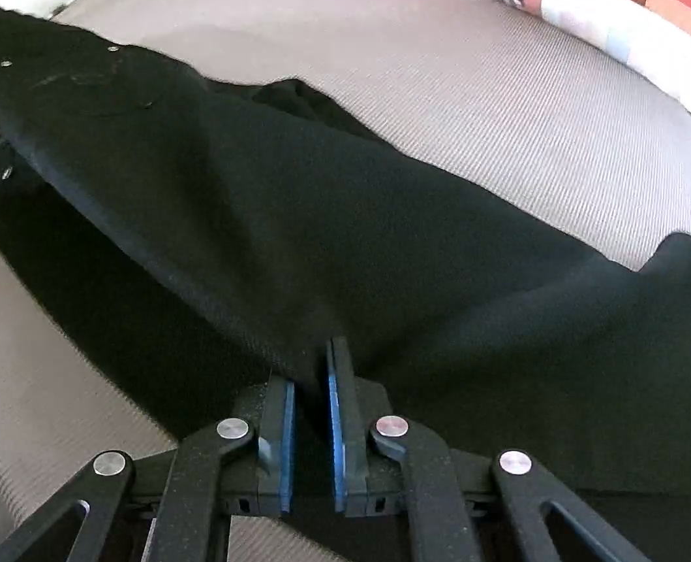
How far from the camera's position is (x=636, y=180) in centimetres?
27.4

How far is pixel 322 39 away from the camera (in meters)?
0.337

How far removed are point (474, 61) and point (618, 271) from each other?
0.236 m

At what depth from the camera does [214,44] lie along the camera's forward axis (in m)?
0.340

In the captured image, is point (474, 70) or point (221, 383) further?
point (474, 70)

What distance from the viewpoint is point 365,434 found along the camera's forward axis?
0.081 metres

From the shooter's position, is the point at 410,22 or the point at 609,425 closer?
the point at 609,425

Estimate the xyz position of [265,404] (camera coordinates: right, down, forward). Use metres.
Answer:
(-0.018, 0.030, 0.092)

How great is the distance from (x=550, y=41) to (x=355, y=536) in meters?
0.481

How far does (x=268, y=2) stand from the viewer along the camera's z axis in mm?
374

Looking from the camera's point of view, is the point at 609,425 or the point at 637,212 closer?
the point at 609,425

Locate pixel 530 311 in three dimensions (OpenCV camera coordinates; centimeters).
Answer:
(9.6, 1.7, 19.3)

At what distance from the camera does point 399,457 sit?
74 mm

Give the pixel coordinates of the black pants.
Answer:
(248, 220)

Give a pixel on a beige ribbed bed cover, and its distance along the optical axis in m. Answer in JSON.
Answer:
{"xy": [444, 89], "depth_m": 0.307}

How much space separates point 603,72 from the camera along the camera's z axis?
333 mm

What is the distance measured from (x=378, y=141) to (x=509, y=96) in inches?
5.57

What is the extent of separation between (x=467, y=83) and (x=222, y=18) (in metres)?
0.274

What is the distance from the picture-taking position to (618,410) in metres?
0.169
